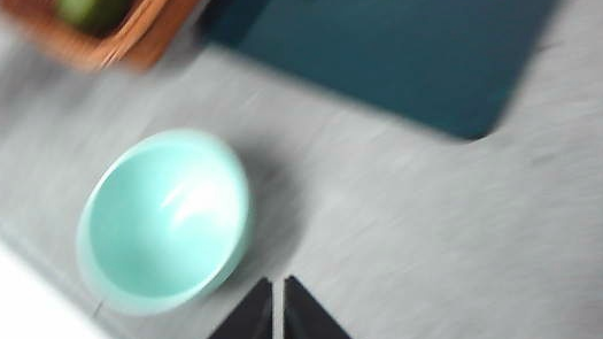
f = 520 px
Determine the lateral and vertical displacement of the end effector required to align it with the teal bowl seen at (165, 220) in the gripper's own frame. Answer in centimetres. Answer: 8.5 centimetres left; 10.9 centimetres down
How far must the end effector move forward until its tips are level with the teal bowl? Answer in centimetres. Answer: 25.4 centimetres
